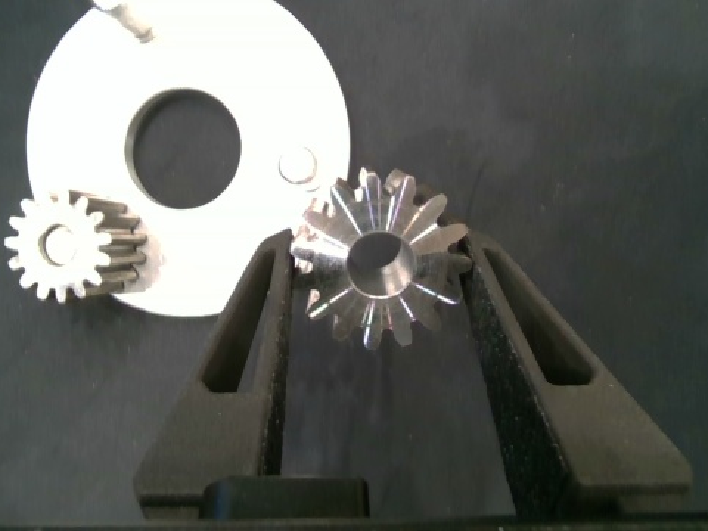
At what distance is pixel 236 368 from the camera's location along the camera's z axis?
86mm

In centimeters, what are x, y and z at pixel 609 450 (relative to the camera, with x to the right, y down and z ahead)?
(3.5, 2.6, 6.7)

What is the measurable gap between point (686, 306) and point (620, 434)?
0.153m

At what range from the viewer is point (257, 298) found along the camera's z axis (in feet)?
0.318

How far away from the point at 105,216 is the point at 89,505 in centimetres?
13.6

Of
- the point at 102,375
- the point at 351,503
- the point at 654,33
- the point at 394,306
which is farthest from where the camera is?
the point at 102,375

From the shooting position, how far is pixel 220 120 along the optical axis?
0.201 m

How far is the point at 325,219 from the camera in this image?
0.354ft

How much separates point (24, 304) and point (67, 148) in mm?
74

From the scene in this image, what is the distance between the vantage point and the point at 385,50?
19.5cm

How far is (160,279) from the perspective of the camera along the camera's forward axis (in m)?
0.198

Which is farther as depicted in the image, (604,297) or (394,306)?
(604,297)

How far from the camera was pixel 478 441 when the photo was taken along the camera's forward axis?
199mm

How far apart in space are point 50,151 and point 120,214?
4.6 centimetres

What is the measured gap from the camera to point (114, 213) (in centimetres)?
18.4

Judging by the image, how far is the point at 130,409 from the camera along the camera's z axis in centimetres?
20.9

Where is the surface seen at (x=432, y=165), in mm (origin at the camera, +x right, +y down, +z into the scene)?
(32, -40, 196)

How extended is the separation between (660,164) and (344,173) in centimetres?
12.3

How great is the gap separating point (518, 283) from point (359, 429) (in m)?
0.126

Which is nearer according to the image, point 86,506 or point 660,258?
point 660,258

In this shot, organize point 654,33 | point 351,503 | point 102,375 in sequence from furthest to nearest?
point 102,375 → point 654,33 → point 351,503

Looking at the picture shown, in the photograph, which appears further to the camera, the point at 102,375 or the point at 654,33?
the point at 102,375

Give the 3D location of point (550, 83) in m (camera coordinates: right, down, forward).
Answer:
(0.077, -0.072, 0.192)
